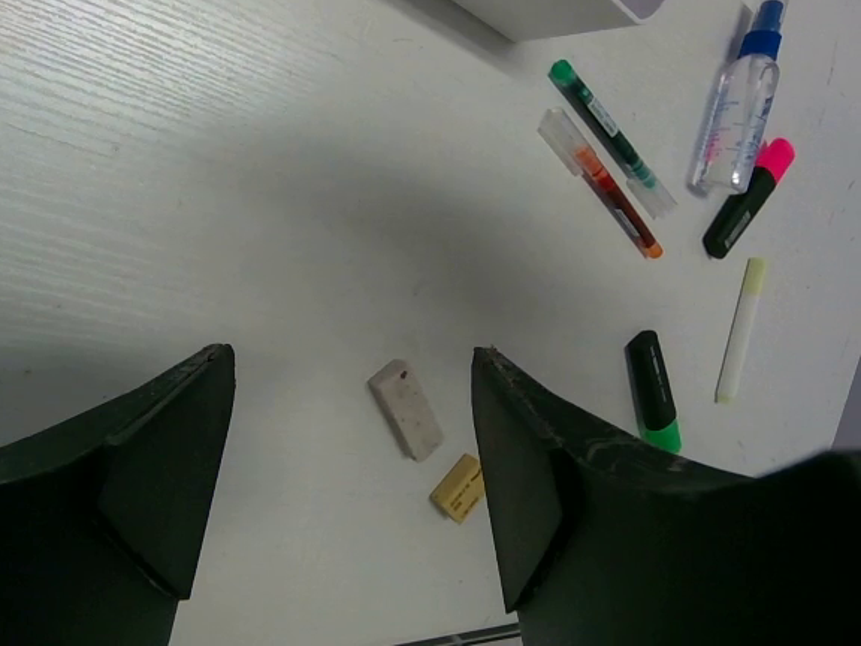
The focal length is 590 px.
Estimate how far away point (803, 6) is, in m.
0.445
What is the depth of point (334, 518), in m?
0.295
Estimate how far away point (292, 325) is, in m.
0.261
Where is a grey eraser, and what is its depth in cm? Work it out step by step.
Pixel: (408, 407)
Edges: (387, 421), (427, 399)
Size in the image = sqrt((427 - 387)**2 + (421 - 399)**2) = 46 px
True size ~ 2.3 cm
Depth = focal length * true size / size in the image = 590 * 2.3 / 46 = 29.5 cm
